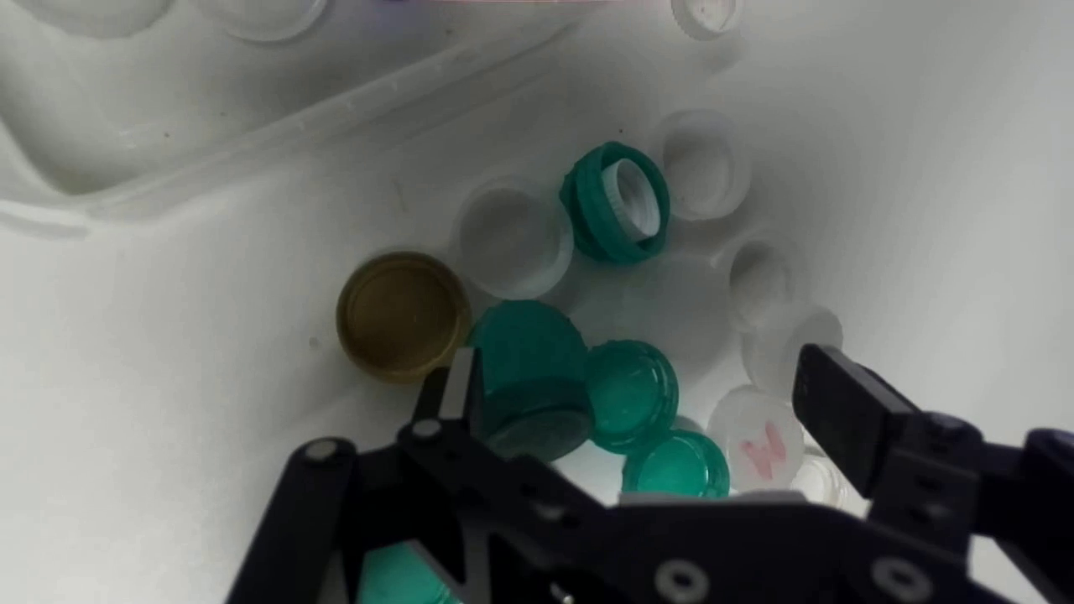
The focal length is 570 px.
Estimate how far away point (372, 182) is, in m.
0.182
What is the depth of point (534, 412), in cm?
16.5
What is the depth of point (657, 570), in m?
0.072
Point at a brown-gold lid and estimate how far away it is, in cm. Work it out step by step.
Pixel: (402, 318)
Edges: (364, 371), (439, 261)
Size in pixels = sqrt((439 - 364)^2 + (371 - 261)^2) = 133 px
Real size: about 4.1 cm
Depth = focal length * real size / size in pixels = 570 * 4.1 / 133 = 17.6 cm
